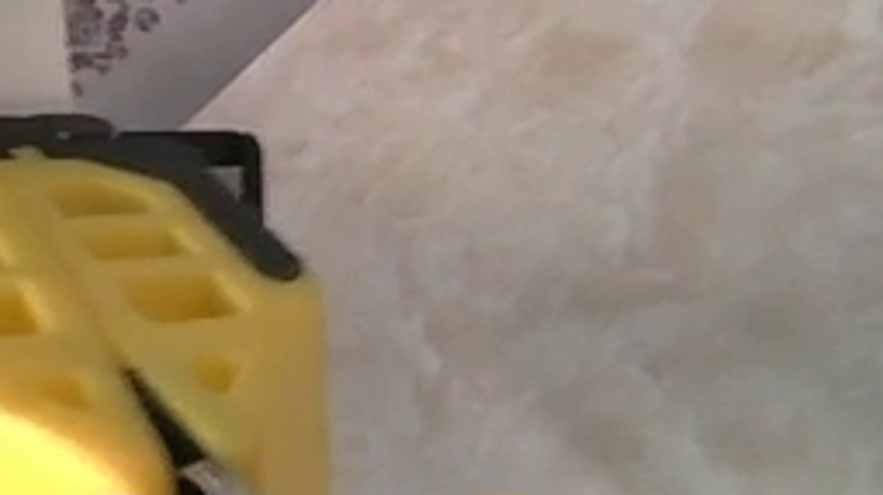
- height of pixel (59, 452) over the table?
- about 25.6 cm
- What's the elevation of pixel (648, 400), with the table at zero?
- about 0.0 cm
